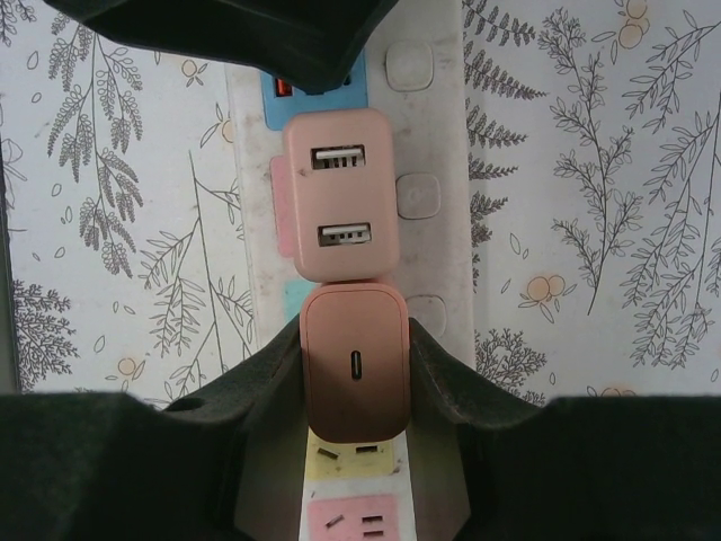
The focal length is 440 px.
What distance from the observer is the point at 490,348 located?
190 mm

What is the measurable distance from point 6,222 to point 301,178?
149 millimetres

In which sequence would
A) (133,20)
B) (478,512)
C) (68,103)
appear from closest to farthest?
1. (478,512)
2. (133,20)
3. (68,103)

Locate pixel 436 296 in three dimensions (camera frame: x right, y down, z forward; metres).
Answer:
(0.026, 0.010, 0.154)

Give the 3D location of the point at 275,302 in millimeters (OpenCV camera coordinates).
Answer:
(-30, 12, 153)

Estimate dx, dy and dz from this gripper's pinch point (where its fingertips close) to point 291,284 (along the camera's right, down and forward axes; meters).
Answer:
(-0.023, -0.014, 0.003)

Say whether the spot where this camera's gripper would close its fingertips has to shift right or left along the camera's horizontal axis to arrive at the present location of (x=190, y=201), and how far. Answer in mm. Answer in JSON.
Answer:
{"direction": "left", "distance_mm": 67}

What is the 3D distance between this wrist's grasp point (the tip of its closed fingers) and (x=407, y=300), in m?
0.020

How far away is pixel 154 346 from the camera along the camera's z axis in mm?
185

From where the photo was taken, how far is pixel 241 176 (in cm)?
14.6

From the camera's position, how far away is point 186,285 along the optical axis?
181 mm

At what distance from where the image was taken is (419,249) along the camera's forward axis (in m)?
0.152

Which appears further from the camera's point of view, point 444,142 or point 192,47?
point 444,142

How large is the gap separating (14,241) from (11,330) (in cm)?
3.8

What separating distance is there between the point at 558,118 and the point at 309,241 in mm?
129

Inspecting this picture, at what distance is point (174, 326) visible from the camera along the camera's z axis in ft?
0.602

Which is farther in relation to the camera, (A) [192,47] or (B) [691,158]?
(B) [691,158]

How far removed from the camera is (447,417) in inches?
2.76

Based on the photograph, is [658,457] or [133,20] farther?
[133,20]

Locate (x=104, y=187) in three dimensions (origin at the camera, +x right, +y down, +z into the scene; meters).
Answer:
(-0.102, -0.032, 0.174)

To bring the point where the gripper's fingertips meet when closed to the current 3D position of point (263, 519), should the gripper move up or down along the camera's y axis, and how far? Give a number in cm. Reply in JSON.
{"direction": "down", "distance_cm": 2.5}

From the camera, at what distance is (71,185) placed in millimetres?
173

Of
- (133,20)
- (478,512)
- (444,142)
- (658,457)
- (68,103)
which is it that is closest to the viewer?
(658,457)

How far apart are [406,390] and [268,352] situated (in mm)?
36

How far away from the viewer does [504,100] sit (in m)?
0.174

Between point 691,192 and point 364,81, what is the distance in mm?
145

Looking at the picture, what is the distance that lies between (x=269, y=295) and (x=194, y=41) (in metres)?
0.082
